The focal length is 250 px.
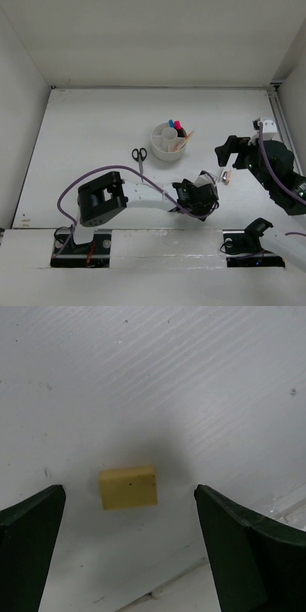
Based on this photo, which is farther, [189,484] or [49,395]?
[189,484]

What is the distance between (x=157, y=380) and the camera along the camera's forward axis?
0.439 feet

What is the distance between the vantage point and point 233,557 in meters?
0.094

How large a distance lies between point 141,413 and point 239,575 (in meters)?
0.091

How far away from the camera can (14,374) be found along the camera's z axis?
0.124 m

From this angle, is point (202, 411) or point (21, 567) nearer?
point (21, 567)

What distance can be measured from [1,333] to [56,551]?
132 mm

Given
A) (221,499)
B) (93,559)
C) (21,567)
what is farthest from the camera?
(93,559)

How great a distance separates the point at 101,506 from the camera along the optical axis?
155mm

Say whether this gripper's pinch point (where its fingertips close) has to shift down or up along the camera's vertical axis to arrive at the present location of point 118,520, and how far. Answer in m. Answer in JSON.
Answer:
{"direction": "down", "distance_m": 0.021}

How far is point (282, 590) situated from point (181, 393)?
10.2 centimetres

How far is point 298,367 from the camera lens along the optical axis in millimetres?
140

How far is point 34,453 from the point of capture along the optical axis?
13.9 cm

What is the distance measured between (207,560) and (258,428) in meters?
0.097

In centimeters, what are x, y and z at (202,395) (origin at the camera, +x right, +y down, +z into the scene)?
(2.7, -3.5, 13.9)

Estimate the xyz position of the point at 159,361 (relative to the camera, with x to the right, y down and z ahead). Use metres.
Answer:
(0.003, -0.051, 0.131)

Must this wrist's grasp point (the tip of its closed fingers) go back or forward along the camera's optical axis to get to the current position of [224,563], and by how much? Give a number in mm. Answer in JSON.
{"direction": "back", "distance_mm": 45}

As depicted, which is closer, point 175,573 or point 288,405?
point 288,405

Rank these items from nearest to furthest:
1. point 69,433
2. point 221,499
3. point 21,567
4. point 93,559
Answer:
point 21,567, point 221,499, point 69,433, point 93,559

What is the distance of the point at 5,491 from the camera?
0.144m

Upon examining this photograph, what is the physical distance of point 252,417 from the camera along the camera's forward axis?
14.6 cm

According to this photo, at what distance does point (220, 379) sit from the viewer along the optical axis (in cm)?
13.7

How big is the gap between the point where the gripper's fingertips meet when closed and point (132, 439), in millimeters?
31

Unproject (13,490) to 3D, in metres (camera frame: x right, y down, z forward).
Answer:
(-0.084, 0.019, 0.145)

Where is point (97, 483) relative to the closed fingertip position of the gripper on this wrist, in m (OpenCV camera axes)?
(-0.020, -0.004, 0.000)

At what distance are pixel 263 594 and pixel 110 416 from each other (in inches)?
4.15

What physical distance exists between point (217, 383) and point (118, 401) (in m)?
0.055
